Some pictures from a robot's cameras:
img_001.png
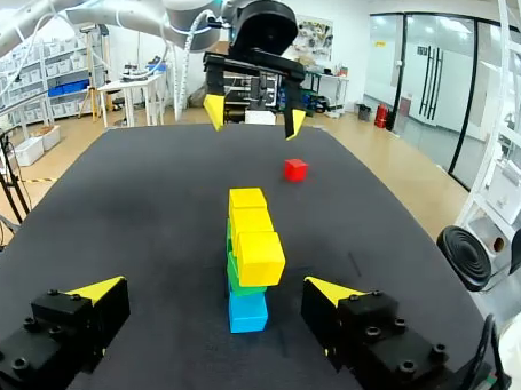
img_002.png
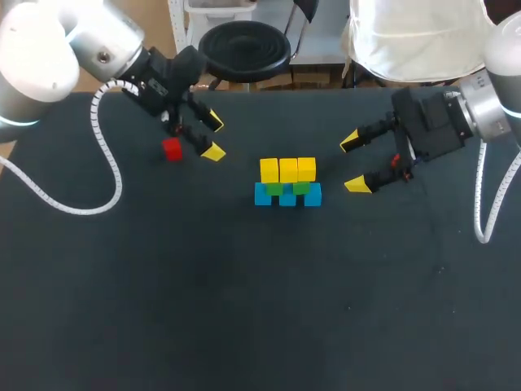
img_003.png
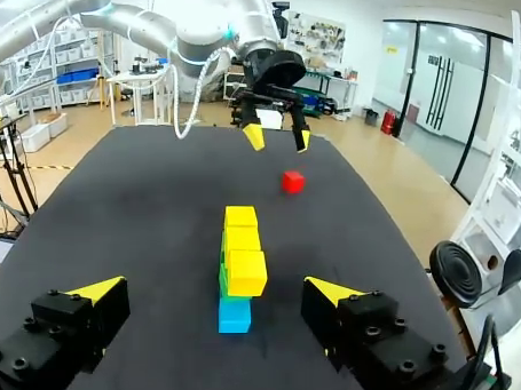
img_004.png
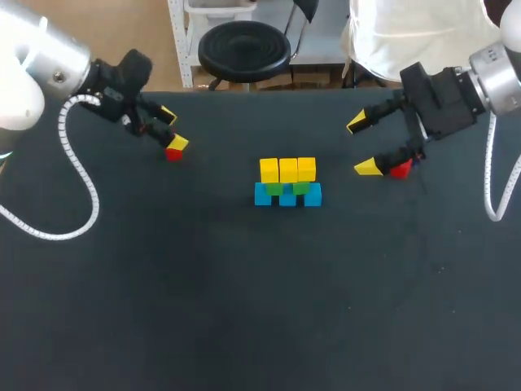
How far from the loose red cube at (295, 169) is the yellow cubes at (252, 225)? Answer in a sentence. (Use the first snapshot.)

That's roughly 0.259 metres.

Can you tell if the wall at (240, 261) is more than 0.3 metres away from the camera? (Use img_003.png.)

No.

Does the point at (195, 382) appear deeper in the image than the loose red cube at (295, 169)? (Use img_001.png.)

No.

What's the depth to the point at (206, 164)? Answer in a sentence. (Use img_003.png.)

That's 0.509 metres.

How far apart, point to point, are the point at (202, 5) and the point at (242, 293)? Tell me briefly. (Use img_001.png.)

Around 0.410 metres.

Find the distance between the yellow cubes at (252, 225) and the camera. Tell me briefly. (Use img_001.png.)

0.192 metres, roughly.

